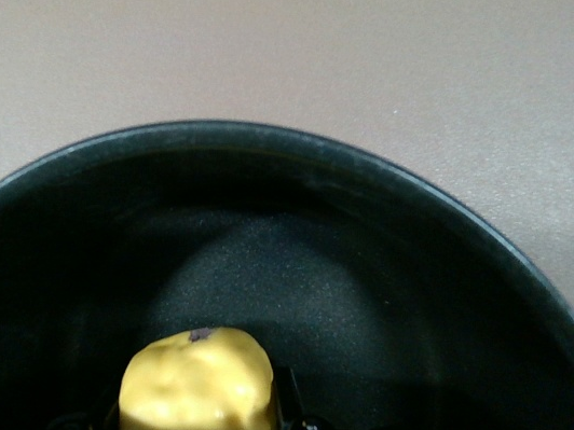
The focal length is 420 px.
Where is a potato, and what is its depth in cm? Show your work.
Position in the image: (195, 406)
Edges: (118, 410), (278, 410)
Span in pixels = 278 - 118 = 160 px
Physical span ≈ 4.8 cm
Depth = focal length × physical span / span in pixels = 420 × 4.8 / 160 = 12.6 cm
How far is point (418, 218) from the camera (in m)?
0.093
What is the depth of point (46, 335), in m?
0.156
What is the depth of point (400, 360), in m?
0.157
